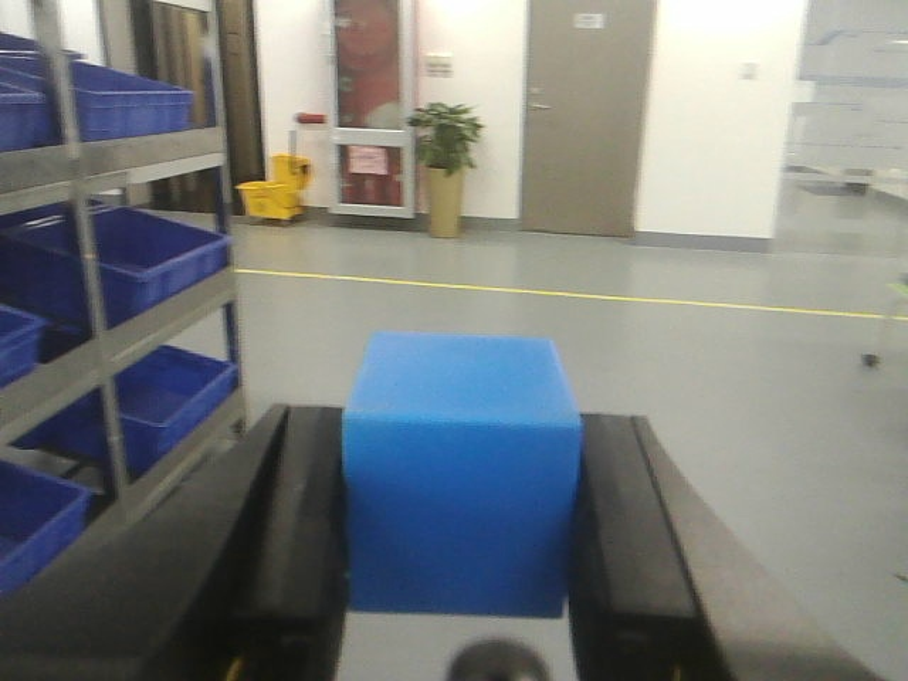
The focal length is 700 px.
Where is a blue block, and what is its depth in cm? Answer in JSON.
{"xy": [461, 424], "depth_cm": 9.6}
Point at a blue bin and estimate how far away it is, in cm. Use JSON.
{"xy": [43, 507], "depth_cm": 145.6}
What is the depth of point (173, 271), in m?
1.794
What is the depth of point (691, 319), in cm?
340.4
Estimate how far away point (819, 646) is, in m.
0.065
